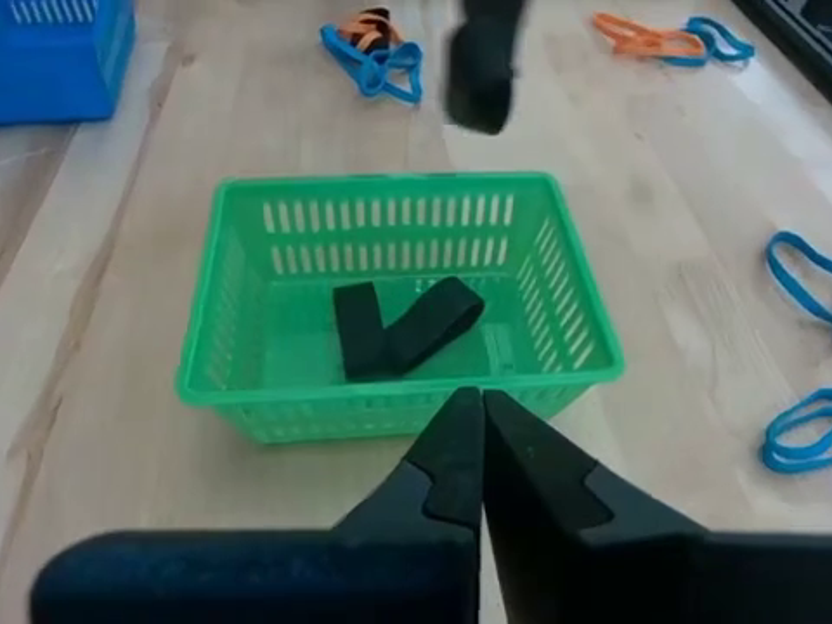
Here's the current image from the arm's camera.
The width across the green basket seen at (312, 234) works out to fifteen centimetres.
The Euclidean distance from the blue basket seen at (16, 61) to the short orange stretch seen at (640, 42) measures forty-three centimetres.
